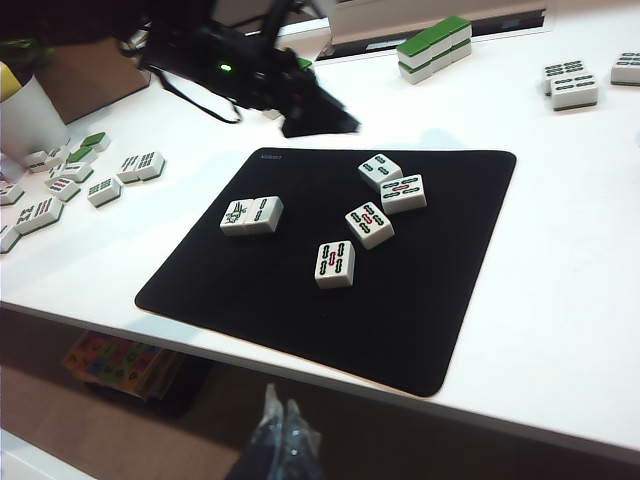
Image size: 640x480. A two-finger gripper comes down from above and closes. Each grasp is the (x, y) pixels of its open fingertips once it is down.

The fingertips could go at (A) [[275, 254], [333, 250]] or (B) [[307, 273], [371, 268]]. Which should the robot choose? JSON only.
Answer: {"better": "B", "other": "finger_hits_object"}

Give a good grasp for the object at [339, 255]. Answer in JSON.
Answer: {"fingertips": [[312, 273], [365, 266]]}

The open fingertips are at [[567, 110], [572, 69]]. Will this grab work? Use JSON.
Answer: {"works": true}

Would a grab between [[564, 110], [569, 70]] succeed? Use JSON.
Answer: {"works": true}

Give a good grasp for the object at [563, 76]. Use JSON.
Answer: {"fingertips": [[536, 97], [600, 83]]}

